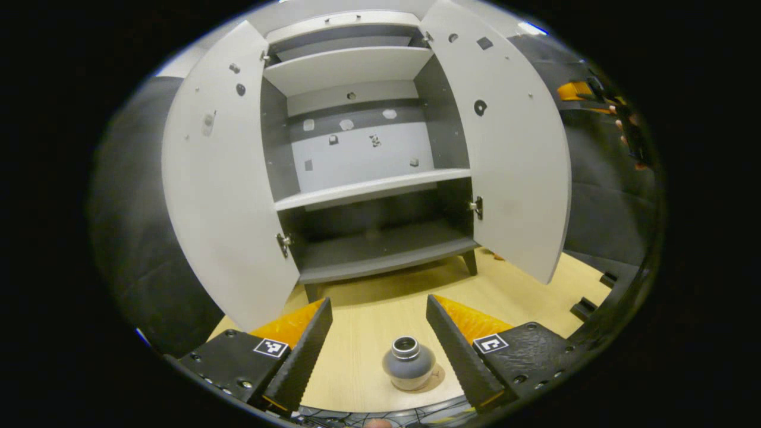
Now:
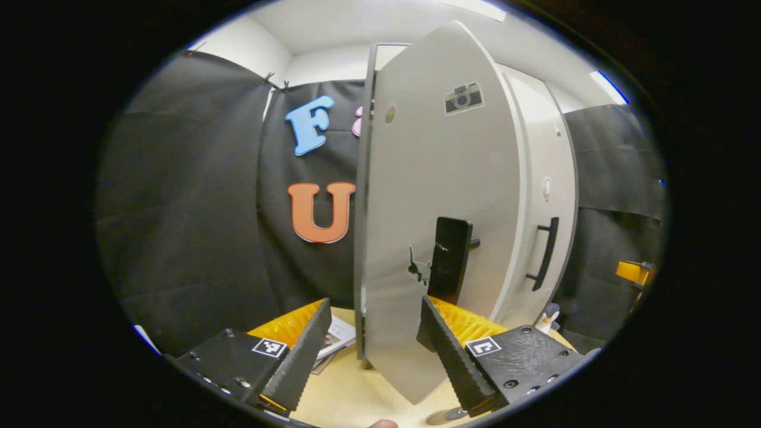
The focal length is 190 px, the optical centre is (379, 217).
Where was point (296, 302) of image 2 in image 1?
hidden
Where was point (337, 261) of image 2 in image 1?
hidden
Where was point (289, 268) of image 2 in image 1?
hidden
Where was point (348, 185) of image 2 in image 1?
hidden
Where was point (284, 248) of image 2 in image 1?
hidden
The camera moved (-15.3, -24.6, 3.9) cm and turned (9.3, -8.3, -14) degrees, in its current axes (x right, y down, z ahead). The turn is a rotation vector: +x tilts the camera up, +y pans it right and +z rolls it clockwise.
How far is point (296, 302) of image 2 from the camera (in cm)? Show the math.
Same point in image 1: hidden, so can't triangulate
Estimated depth ≈ 95.3 cm
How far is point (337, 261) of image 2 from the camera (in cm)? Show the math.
Same point in image 1: hidden, so can't triangulate
Estimated depth ≈ 92.1 cm
